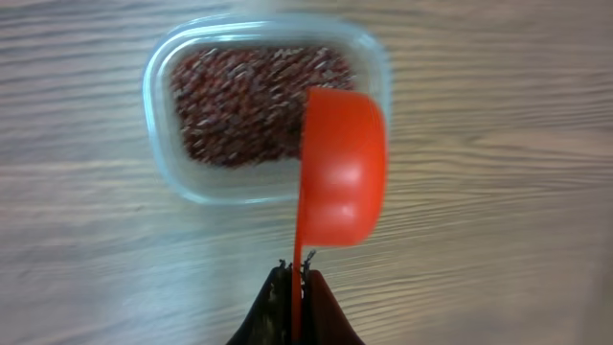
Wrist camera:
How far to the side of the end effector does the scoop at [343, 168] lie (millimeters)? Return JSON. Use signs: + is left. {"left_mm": -12}
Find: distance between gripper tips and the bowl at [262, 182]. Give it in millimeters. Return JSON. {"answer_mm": 168}
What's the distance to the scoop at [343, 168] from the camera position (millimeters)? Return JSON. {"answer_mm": 96}
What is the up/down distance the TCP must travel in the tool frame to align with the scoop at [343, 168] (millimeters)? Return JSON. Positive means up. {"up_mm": 32}
